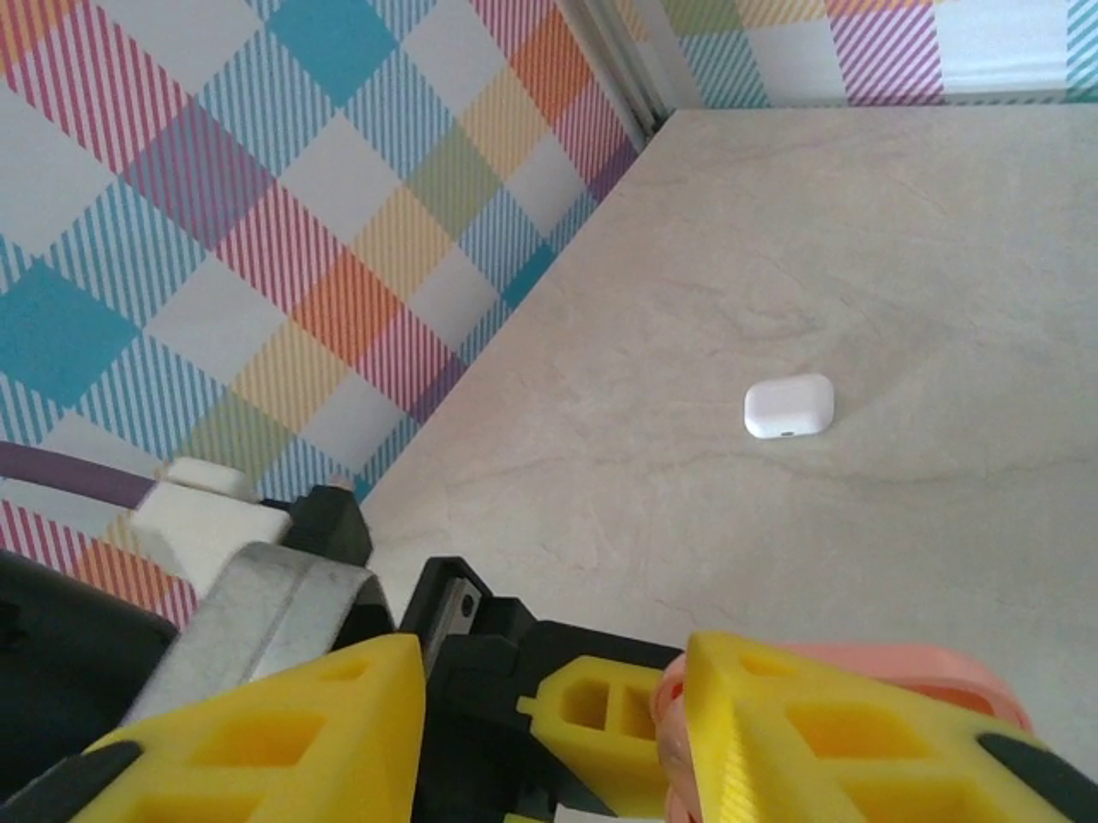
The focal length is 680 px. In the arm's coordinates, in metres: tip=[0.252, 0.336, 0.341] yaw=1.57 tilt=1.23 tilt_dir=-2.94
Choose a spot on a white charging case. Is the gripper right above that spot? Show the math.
White charging case: pixel (791, 407)
Where the gripper would land: below the image
Gap right in the image ≈ 0.020 m
Gap up in the image ≈ 0.268 m
Image right, in the arm's axes = (cos(yaw), sin(yaw)) = (cos(1.57), sin(1.57)) = (0.001, 1.000)
Image up, in the arm's axes = (-sin(yaw), cos(yaw)) = (-1.000, 0.001)
Move = gap right × image right + gap up × image up = 0.020 × (0.001, 1.000) + 0.268 × (-1.000, 0.001) = (-0.268, 0.020) m
Target = tip + move = (0.252, 0.336) + (-0.268, 0.020) = (-0.016, 0.356) m
Length of the move = √((-0.268)² + 0.020²) = 0.269 m
Lined up (within 0.02 m)? 0.269 ≥ 0.02, so no
